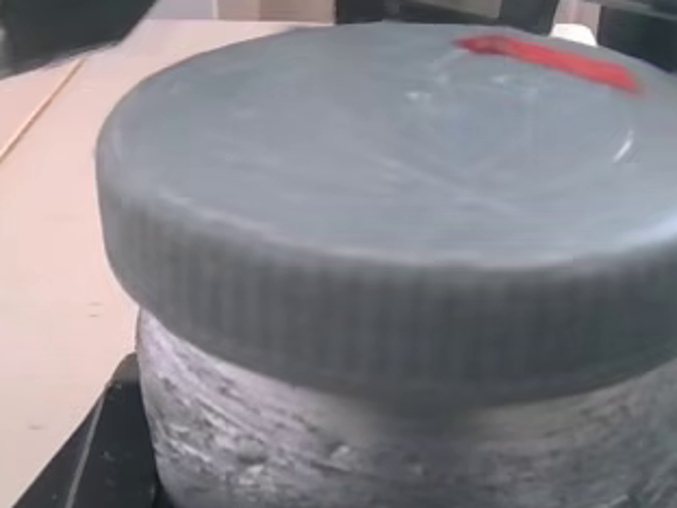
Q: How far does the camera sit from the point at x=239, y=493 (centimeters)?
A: 5.9
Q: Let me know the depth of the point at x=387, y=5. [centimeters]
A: 12.8
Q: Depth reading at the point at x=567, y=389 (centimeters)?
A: 5.2
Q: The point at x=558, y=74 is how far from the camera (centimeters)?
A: 6.9
